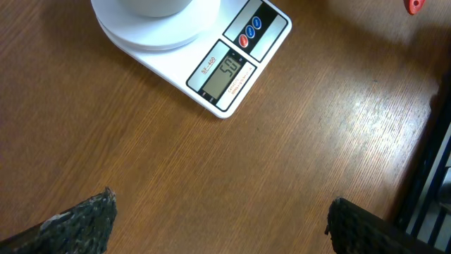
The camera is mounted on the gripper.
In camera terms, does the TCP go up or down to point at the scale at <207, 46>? Up.
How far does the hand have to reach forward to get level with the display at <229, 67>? ~0.197 meters.
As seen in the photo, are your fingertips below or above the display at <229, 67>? Below.
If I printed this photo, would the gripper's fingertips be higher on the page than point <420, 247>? Yes.
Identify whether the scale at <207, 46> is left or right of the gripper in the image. Left.
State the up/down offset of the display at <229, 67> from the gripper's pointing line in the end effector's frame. 0.018 meters up.
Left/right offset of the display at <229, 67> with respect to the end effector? 0.004 meters to the right.
